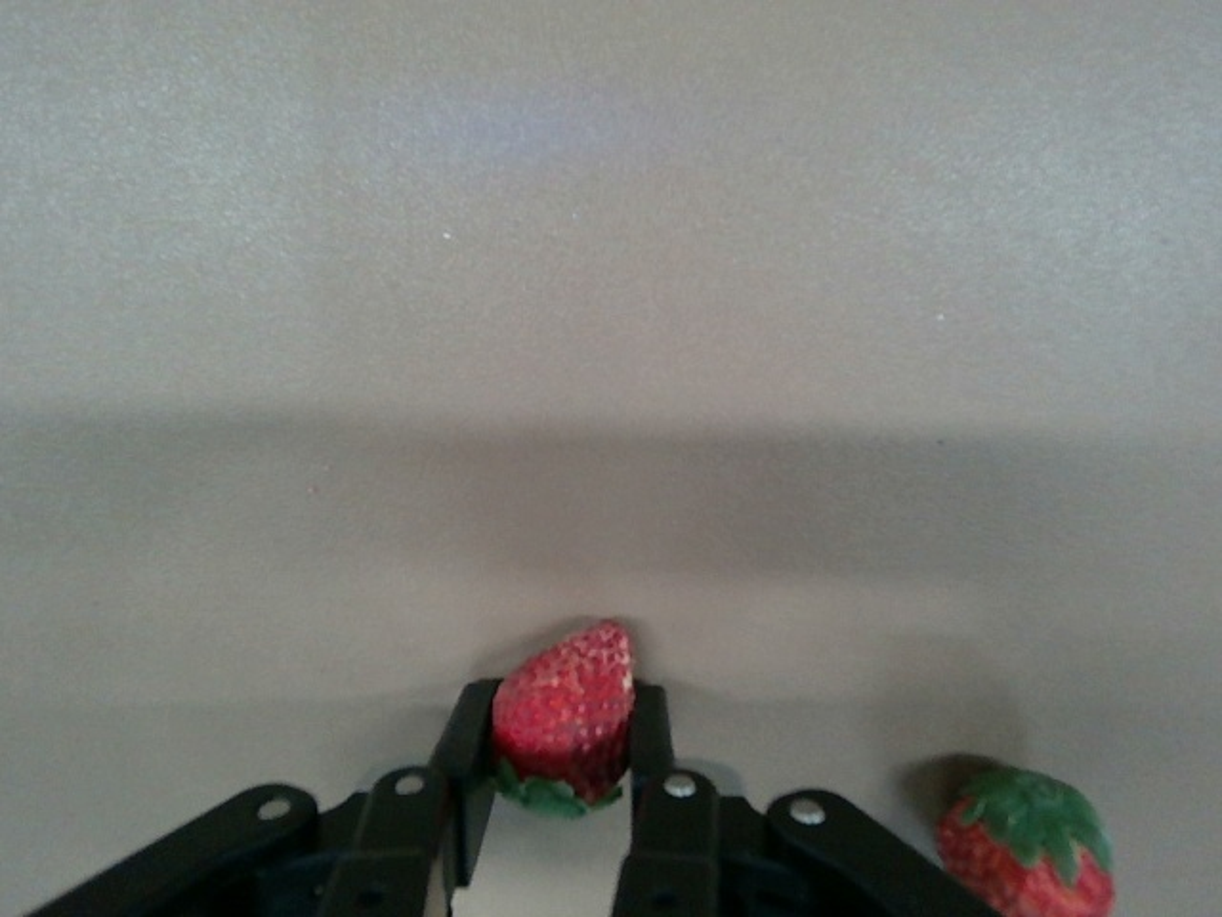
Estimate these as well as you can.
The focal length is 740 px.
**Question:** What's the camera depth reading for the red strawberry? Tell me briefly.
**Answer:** Looks like 13.6 cm.

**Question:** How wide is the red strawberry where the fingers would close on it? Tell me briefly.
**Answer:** Maybe 2.6 cm.

